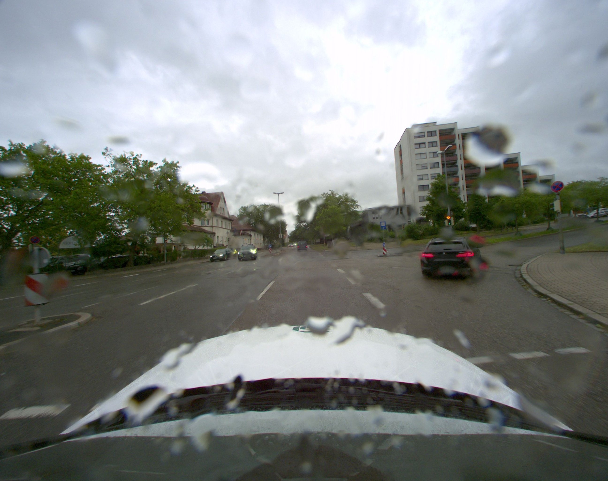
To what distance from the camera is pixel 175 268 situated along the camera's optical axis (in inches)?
911

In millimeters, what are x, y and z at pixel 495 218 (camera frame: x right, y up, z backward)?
(34853, 3866, -42471)

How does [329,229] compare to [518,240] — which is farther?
[329,229]

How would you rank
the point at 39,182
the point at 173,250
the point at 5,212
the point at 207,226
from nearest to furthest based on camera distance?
the point at 39,182
the point at 5,212
the point at 173,250
the point at 207,226

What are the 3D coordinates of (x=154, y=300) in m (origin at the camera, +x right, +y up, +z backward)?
(-4.61, -1.80, -6.81)

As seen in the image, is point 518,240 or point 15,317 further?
point 518,240

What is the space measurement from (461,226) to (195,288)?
53.8m

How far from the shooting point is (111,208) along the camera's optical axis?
72.9ft

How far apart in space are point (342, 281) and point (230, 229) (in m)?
51.4

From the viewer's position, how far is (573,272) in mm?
7543

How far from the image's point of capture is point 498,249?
18.5 m

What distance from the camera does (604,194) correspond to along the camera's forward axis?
33.5m

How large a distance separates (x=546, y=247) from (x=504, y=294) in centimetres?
1653

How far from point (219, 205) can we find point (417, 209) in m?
46.7

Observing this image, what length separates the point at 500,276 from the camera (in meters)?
8.14

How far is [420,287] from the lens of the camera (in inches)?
313

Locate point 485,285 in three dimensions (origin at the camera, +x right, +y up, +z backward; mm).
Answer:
(5522, -1421, -7092)

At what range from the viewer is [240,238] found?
53.0 meters

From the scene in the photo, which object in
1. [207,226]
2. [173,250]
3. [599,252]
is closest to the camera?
[599,252]

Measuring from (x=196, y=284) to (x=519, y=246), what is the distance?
958 inches

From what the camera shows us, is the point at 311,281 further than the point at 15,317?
Yes

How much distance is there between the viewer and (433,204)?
3763 centimetres

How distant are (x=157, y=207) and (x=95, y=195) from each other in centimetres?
443
